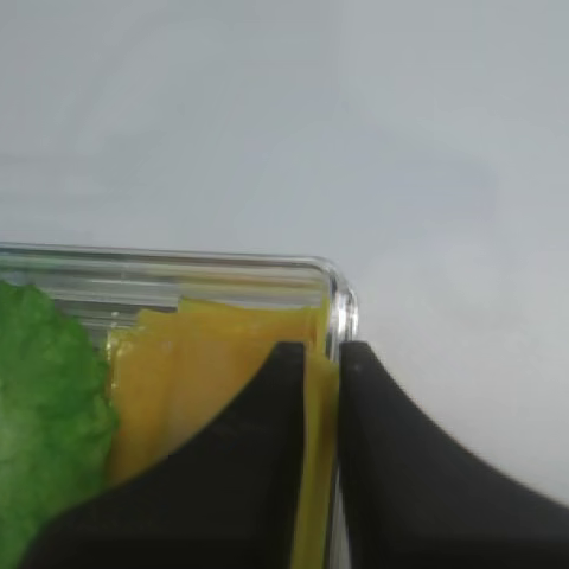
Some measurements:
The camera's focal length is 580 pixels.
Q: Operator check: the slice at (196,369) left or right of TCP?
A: Easy: left.
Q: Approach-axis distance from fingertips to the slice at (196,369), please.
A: It's 58 millimeters.
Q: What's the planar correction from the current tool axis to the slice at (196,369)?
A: It's 40 millimeters to the left and 32 millimeters down in the gripper's frame.
